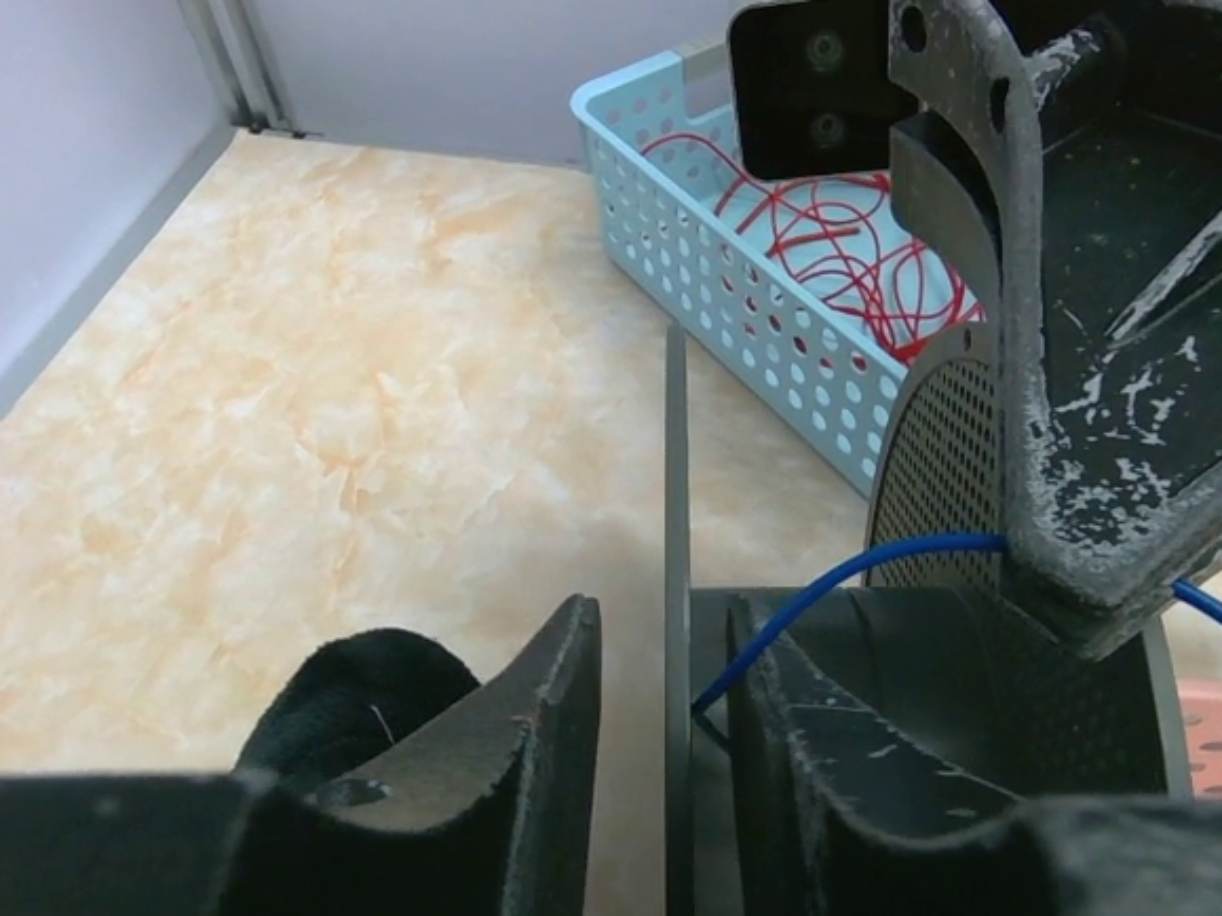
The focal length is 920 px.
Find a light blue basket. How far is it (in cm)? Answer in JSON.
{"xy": [796, 349], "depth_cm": 35.5}
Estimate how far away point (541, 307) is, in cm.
44.9
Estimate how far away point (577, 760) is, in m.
0.11
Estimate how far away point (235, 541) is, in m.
0.37
